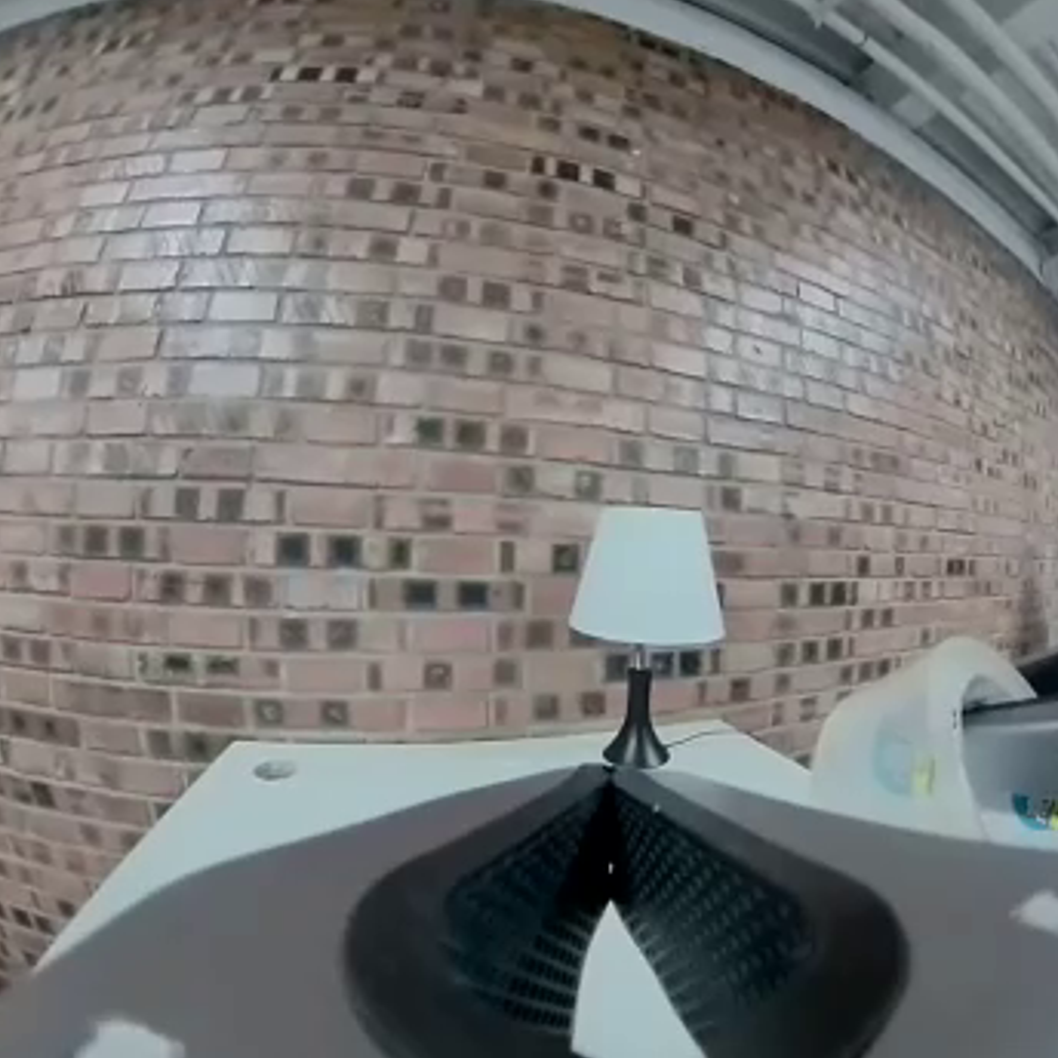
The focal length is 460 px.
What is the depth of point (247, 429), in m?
0.56
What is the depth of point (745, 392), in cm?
84.2
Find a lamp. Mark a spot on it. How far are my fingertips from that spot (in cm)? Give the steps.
Where the fingertips would meet: pixel (631, 751), depth ≈ 11.0 cm
Lamp: pixel (647, 588), depth ≈ 56.2 cm
Forward = object depth - fingertip depth = 56.2 - 11.0 = 45.2 cm
Right of the fingertips ≈ 5.0 cm
Down from the fingertips ≈ 0.8 cm
Distance = √(forward² + right² + down²) = √(45.2² + 5.0² + 0.8²) = 45.5 cm
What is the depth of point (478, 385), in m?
0.68
